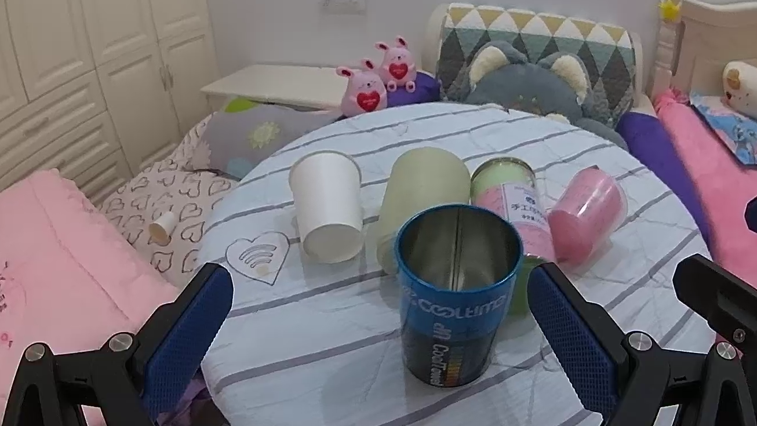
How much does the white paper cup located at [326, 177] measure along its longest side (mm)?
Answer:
About 104 mm, I think.
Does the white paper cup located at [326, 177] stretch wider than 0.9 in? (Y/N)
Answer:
Y
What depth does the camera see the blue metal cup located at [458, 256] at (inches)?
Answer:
Somewhere near 8.3 in.
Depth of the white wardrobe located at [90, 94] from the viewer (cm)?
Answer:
Roughly 130.5 cm from the viewpoint.
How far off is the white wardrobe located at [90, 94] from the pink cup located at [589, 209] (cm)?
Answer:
roughly 192.9 cm
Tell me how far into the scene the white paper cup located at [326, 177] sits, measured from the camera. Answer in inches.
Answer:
12.4 in or so.
